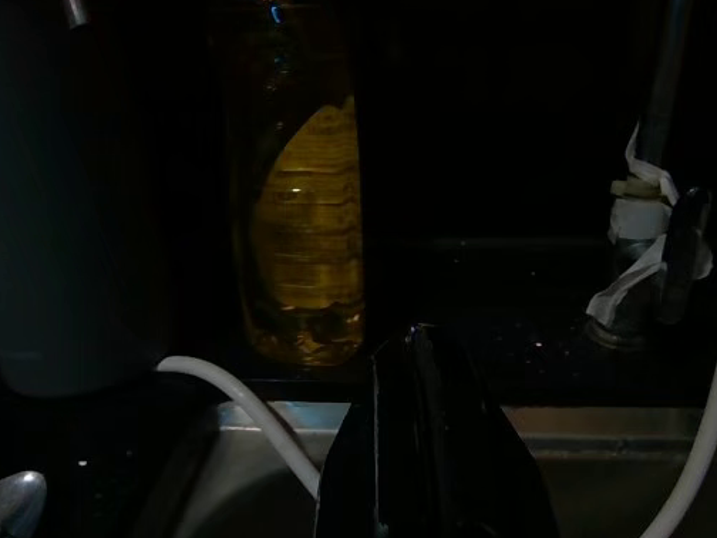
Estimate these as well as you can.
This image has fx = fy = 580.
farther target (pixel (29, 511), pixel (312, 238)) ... pixel (312, 238)
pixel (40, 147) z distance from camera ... 27 cm
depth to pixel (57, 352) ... 32 cm
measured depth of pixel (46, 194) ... 28 cm
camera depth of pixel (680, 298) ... 29 cm
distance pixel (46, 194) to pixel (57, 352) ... 9 cm
